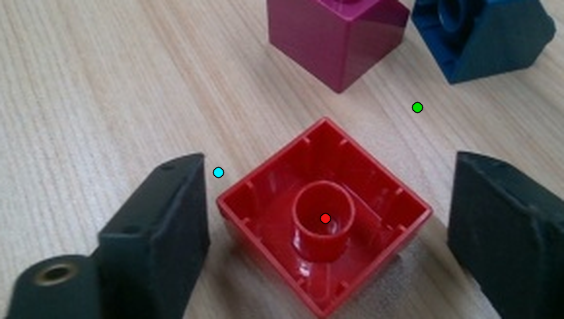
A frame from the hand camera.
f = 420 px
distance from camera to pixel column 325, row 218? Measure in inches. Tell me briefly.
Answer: Pixel column 325, row 218 appears at a camera distance of 3.9 inches.
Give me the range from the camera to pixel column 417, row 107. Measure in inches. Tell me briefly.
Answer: The estimated depth of pixel column 417, row 107 from the camera is 4.9 inches.
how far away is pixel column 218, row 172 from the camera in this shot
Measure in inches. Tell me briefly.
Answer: Looking through the camera, pixel column 218, row 172 is about 4.6 inches away.
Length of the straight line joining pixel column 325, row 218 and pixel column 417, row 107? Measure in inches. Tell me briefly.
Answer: From pixel column 325, row 218 to pixel column 417, row 107 it is 2.0 inches.
